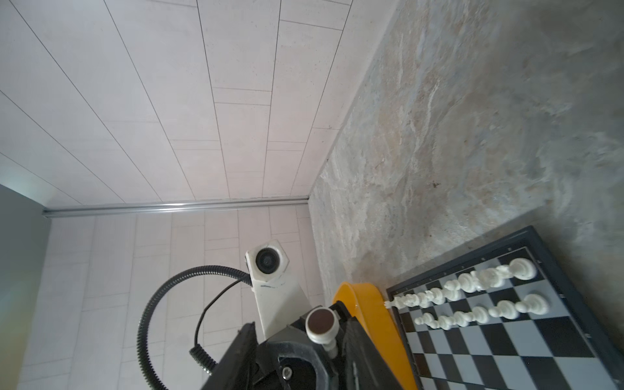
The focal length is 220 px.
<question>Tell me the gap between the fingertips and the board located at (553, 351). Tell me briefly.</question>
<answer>Around 0.243 metres, I'd say.</answer>
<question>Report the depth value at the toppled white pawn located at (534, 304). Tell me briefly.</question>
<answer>Roughly 0.192 metres.</answer>
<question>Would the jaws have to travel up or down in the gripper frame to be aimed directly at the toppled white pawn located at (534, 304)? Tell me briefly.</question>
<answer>Go down.</answer>
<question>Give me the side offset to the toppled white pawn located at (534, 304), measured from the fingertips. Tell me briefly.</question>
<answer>Close to 0.208 metres right.</answer>
